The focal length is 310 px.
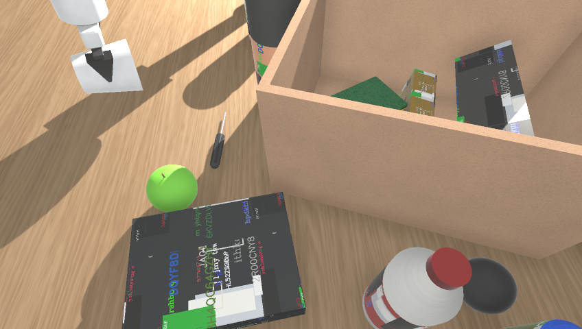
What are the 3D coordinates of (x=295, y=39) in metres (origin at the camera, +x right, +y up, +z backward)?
(0.006, 0.155, -0.379)

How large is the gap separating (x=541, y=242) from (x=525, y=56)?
0.30 metres

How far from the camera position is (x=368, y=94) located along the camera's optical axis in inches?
18.80

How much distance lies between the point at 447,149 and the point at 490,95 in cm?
17.5

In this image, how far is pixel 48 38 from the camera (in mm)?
739

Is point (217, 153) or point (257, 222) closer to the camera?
point (257, 222)

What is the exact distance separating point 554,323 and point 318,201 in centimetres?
29.7

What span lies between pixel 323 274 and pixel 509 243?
0.26m

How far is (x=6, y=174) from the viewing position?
20.82 inches

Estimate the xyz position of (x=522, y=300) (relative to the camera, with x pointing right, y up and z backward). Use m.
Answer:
(0.306, -0.180, -0.404)

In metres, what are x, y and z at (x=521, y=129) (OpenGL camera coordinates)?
(0.268, 0.041, -0.355)

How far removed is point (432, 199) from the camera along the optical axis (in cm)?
38.7

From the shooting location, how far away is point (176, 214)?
1.367 ft

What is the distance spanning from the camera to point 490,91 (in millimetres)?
418

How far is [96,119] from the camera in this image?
59.4 centimetres

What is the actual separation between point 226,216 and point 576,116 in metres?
0.49

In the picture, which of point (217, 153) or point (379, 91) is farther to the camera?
point (217, 153)

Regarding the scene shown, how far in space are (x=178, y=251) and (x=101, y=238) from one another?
0.528 feet

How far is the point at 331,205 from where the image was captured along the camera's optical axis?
483 millimetres

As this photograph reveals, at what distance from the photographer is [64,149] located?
0.56 m
